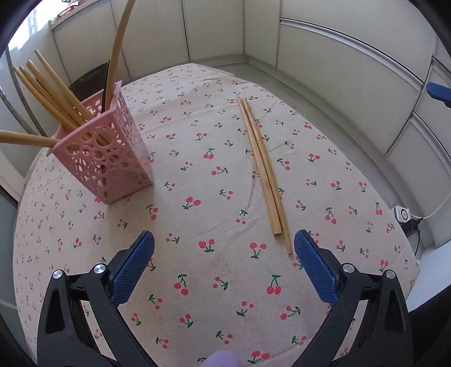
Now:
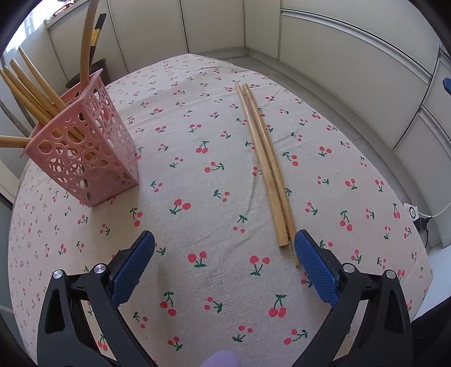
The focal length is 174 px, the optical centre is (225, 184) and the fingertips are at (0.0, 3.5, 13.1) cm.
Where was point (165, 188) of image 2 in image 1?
[177, 187]
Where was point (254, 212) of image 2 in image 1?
[253, 207]
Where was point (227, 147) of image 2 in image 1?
[230, 154]
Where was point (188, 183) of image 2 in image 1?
[197, 184]
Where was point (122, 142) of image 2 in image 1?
[137, 147]
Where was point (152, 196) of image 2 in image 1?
[166, 194]
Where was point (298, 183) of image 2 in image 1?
[289, 184]
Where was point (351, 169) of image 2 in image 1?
[336, 173]
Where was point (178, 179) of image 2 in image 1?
[188, 180]
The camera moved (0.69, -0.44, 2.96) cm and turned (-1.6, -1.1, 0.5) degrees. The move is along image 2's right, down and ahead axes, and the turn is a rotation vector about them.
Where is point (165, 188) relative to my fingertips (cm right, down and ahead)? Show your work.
Match in image 1: (177, 187)
Lens distortion: small
Corrected for the turn = (177, 187) rotated by (1.6, 1.1, -0.5) degrees = (181, 183)
Shift in x = 181 − 165 = 16 px
Pixels from centre = 181 − 225 = -44 px
Depth = (focal length × move right − pixels from centre × move ahead) ÷ shift = (174 × 0.69 − (-44) × 2.96) ÷ 16 = (120.06 − (-130.24)) ÷ 16 = 250.3 ÷ 16 = 15.6 cm
Right of the camera ≈ -5.7 cm
Down from the camera ≈ 0.3 cm
From the fingertips = (right, down, depth) − fingertips = (-5.7, 0.3, 15.6) − (0.0, 3.5, 13.1) = (-5.7, -3.2, 2.5) cm
Would closing now pinch that exact spot? no
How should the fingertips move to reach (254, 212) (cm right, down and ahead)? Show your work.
Match in image 1: (253, 207)
Lens distortion: small
Corrected for the turn = (253, 207) rotated by (1.6, 1.1, -0.5) degrees = (257, 202)
Shift in y = 202 − 212 = -10 px
Pixels from centre = 202 − 184 = 18 px
Depth = (focal length × move down − pixels from centre × move ahead) ÷ shift = (174 × (-0.44) − 18 × 2.96) ÷ (-10) = (-76.56 − 53.28) ÷ (-10) = -129.84 ÷ (-10) = 13.0 cm
Right of the camera = (x − centre x) × depth ÷ focal length = (254 − 225) × 13.0 ÷ 174 = 2.2 cm
Down from the camera = (y − centre y) × depth ÷ focal length = (212 − 184) × 13.0 ÷ 174 = 2.1 cm
From the fingertips = (right, down, depth) − fingertips = (2.2, 2.1, 13.0) − (0.0, 3.5, 13.1) = (2.2, -1.4, -0.1) cm
Would closing now pinch that exact spot? maybe
